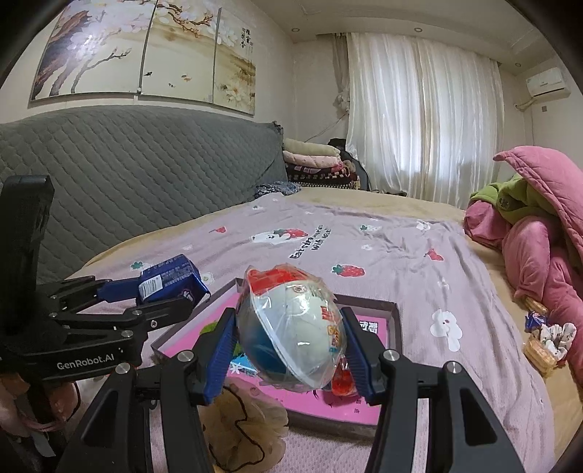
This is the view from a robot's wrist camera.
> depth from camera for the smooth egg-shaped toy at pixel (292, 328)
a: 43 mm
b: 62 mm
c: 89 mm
c
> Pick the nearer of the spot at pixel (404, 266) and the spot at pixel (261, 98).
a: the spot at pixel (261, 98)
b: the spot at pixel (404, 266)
b
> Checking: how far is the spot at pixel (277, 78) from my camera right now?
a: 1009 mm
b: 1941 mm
b
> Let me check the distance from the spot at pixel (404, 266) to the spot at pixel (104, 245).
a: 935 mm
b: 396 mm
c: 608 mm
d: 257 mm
a
